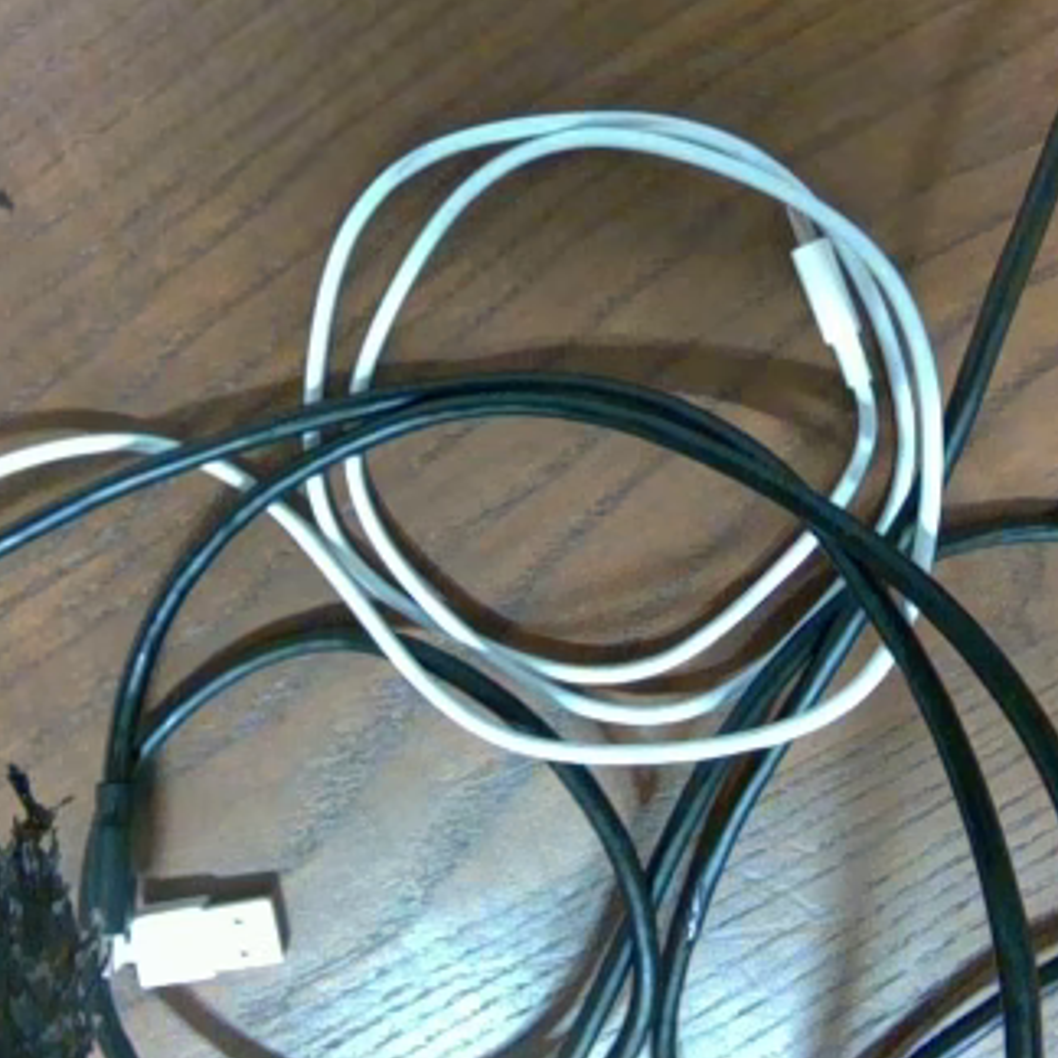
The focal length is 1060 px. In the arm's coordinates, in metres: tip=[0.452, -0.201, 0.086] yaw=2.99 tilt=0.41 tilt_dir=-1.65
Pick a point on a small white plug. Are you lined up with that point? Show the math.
Small white plug: pixel (187, 938)
Going straight down, the gripper lands at: (593, 711)
Gap right in the image ≈ -0.074 m
Gap up in the image ≈ -0.044 m
Image right, in the arm's axes = (cos(yaw), sin(yaw)) = (cos(2.99), sin(2.99)) = (-0.989, 0.151)
Image up, in the arm's axes = (-sin(yaw), cos(yaw)) = (-0.151, -0.989)
Move = gap right × image right + gap up × image up = -0.074 × (-0.989, 0.151) + (-0.044) × (-0.151, -0.989) = (0.080, 0.032) m
New position = tip + move = (0.452, -0.201) + (0.080, 0.032) = (0.532, -0.169) m
Distance to move = √(0.080² + 0.032²) = 0.086 m
Lined up (within 0.02 m)? 0.086 ≥ 0.02, so no
